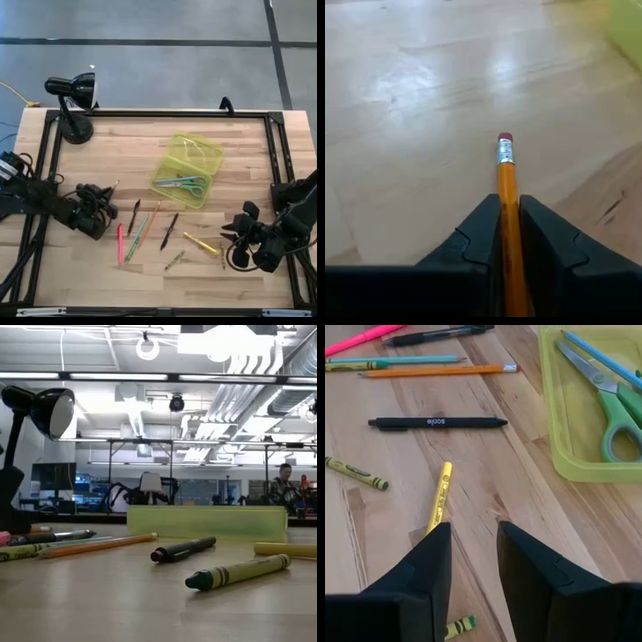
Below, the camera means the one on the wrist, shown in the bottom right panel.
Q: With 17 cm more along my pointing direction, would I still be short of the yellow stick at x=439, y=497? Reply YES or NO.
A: NO
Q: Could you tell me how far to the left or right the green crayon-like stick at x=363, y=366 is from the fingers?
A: left by 110 mm
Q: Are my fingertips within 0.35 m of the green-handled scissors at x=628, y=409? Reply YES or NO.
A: YES
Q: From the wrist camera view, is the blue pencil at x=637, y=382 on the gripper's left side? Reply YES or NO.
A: NO
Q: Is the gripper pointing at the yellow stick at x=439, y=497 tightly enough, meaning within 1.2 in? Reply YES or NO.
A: NO
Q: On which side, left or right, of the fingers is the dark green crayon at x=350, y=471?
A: left
